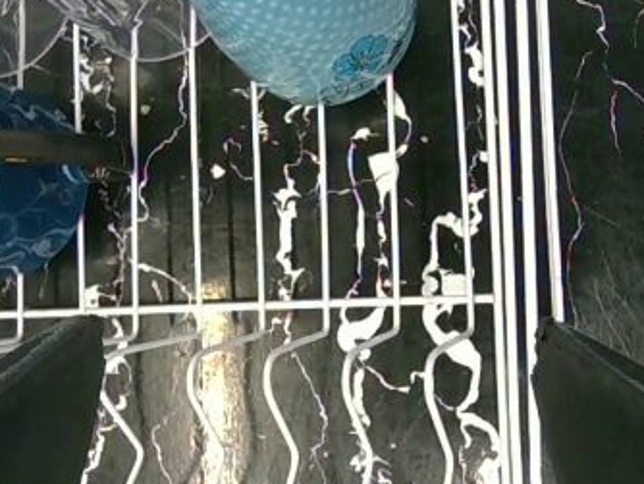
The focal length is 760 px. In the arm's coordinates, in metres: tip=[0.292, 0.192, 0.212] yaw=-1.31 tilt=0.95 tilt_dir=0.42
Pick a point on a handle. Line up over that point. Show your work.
Handle: pixel (103, 157)
Where the gripper would land: (414, 310)
Offset right in the image: about -0.123 m
Offset up in the image: about 0.067 m
Image right, in the arm's axes = (cos(yaw), sin(yaw)) = (cos(-1.31), sin(-1.31)) = (0.258, -0.966)
Image up, in the arm's axes = (-sin(yaw), cos(yaw)) = (0.966, 0.258)
Move = offset right * image right + offset up * image up = -0.123 * (0.258, -0.966) + 0.067 * (0.966, 0.258) = (0.033, 0.136) m
Target = tip + move = (0.292, 0.192) + (0.033, 0.136) = (0.325, 0.328) m
Distance to move = sqrt(0.033^2 + 0.136^2) = 0.140 m
Lined up to begin with (within 0.02 m)? 0.140 >= 0.02, so no
